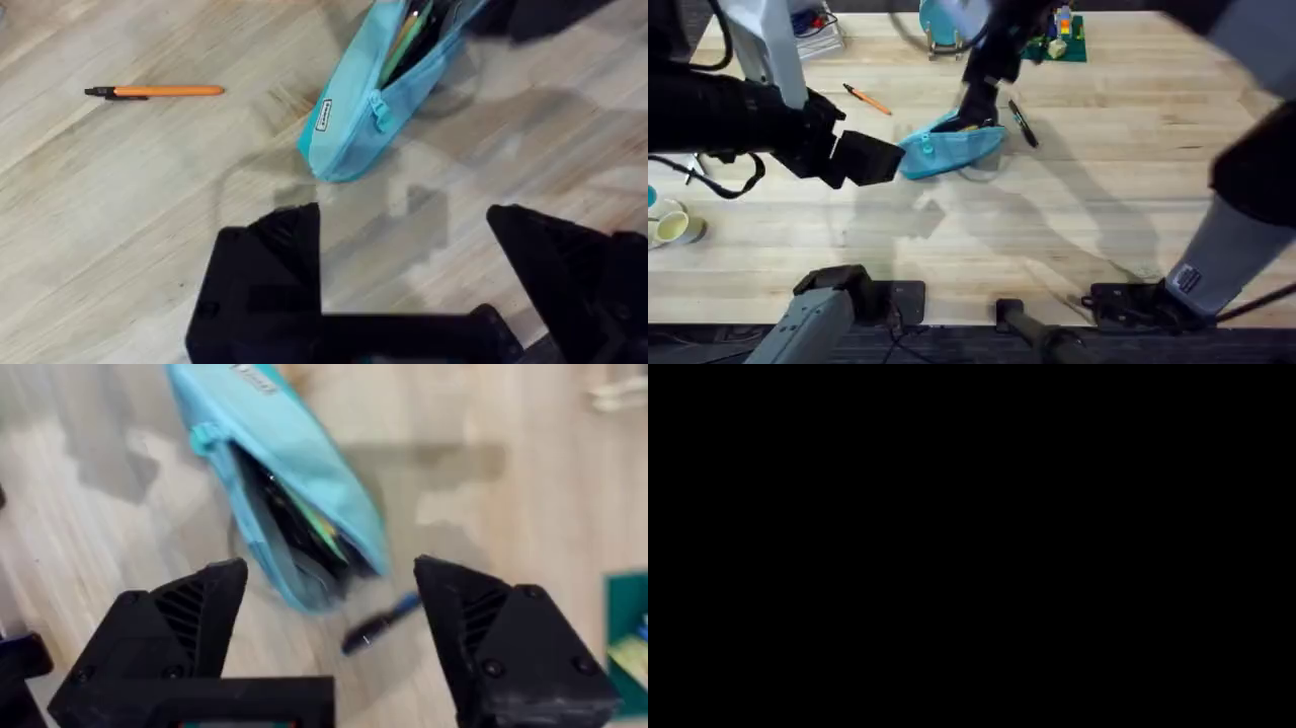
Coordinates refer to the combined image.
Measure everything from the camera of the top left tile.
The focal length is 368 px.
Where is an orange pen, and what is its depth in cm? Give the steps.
Position in the image: (162, 91)
Opposite edges: (85, 94), (222, 91)
Size in the image = √((222 − 85)² + (94 − 91)²) = 137 px
Actual size ≈ 14.7 cm
Distance = focal length × actual size / size in the image = 368 × 14.7 / 137 = 39.5 cm
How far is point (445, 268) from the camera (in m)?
0.41
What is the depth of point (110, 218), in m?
0.40
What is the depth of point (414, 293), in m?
0.41
